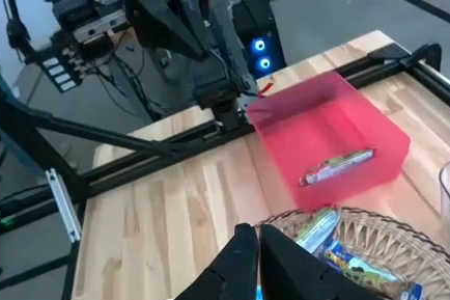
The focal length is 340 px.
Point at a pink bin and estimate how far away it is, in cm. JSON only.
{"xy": [317, 123], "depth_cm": 65.9}
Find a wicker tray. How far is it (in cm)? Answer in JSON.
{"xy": [395, 248], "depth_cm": 44.2}
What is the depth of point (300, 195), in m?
0.497
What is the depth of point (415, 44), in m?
2.122
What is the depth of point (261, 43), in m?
1.954
